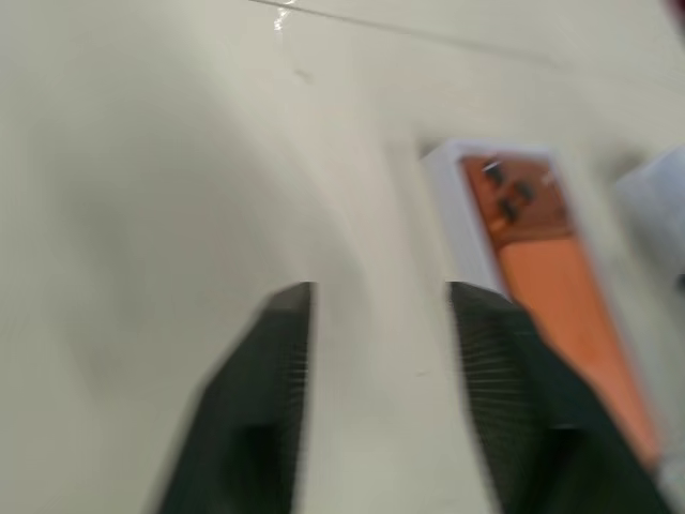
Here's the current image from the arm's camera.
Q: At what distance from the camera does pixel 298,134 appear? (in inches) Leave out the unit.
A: 7.2
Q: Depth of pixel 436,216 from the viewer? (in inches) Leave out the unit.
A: 8.3
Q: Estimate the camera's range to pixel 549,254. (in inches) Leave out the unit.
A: 8.3
